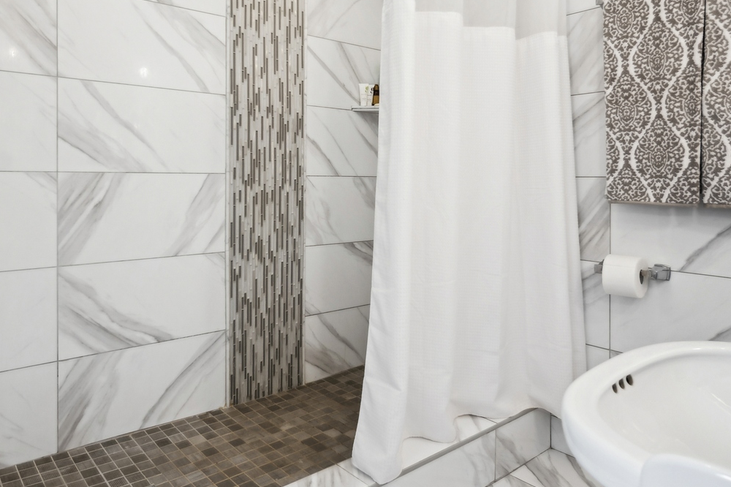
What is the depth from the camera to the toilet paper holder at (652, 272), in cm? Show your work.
Opposite edges: (595, 264), (670, 273)
True size across the view ≈ 26.2 cm
Apparent size = √((670 − 595)² + (273 − 264)²) = 76 px
Focal length ≈ 490 px
Depth = focal length × true size / apparent size = 490 × 26.2 / 76 = 168.9 cm
